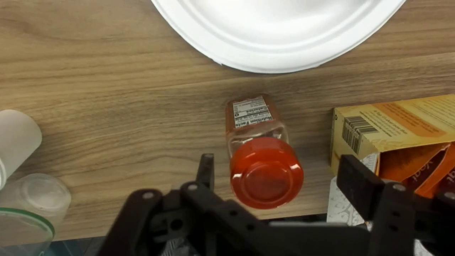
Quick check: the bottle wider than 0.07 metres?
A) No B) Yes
A
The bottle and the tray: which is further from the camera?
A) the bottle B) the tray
B
